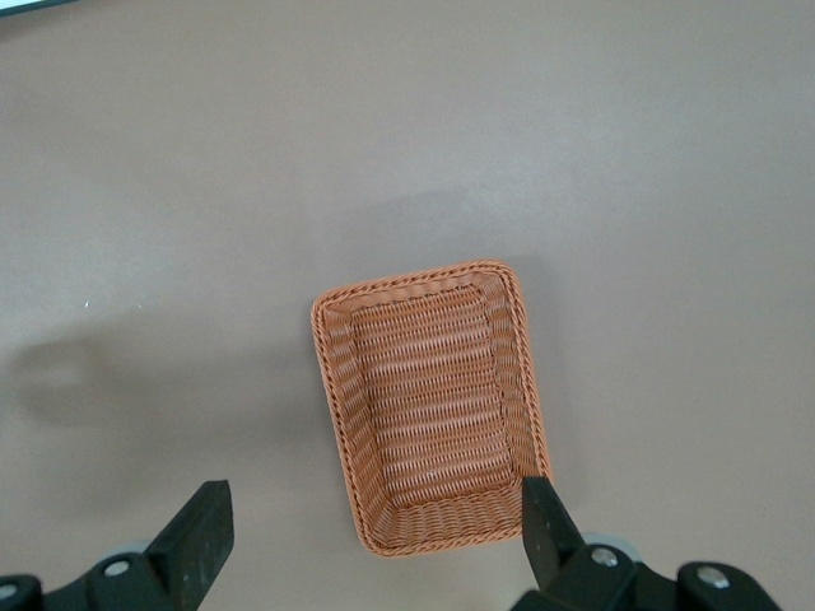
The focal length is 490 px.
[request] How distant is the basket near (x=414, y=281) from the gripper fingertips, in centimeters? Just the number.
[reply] 42.2
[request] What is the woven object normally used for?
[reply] Holding or carrying small items
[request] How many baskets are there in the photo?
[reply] There is one basket.
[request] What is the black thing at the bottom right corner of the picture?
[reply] A gripper finger
